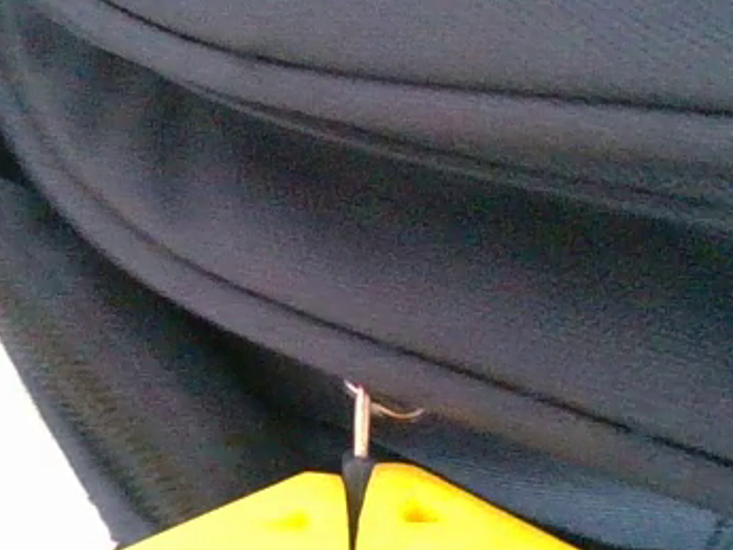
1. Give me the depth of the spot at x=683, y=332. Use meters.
0.075 meters
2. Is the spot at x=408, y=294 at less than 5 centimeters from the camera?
No
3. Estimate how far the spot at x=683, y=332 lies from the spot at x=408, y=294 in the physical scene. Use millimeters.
26 millimeters
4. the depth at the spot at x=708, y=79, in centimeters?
6.3 centimeters
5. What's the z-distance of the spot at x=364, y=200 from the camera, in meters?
0.086 meters
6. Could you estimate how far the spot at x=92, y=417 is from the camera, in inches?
4.2 inches
